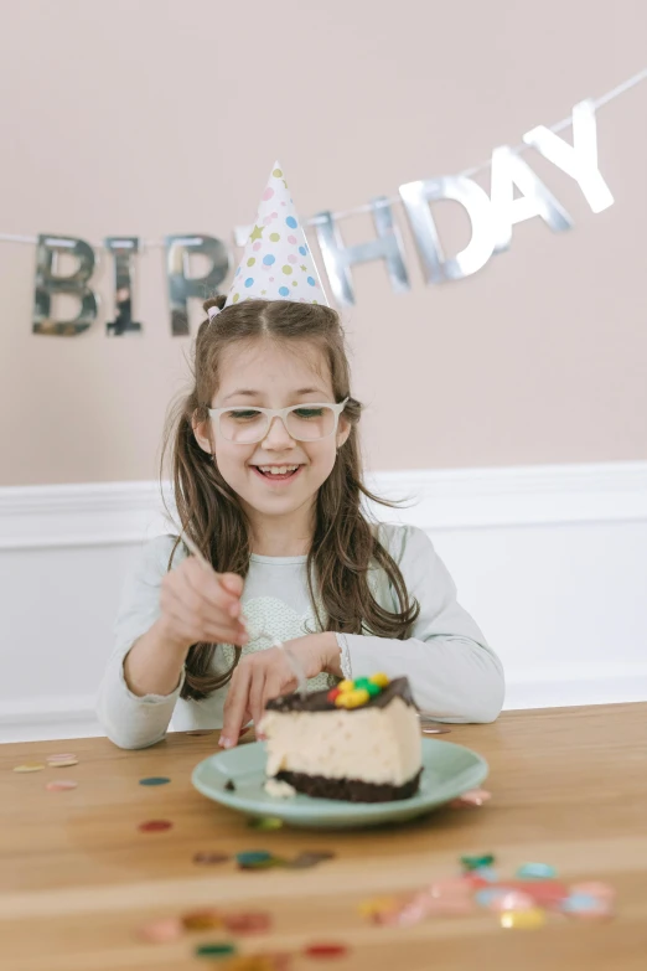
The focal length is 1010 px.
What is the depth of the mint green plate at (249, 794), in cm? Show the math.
Edge pixels: (192, 784), (486, 779)
Physical size ≈ 22.8 cm
Apparent size = √((486 − 192)² + (784 − 779)²) = 294 px
Distance = focal length × physical size / apparent size = 1010 × 22.8 / 294 = 78.3 cm
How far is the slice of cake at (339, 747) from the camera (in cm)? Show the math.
Edge pixels: (258, 726), (420, 726)
Physical size ≈ 12.5 cm
Apparent size = 420 − 258 = 162 px
Distance = focal length × physical size / apparent size = 1010 × 12.5 / 162 = 77.9 cm
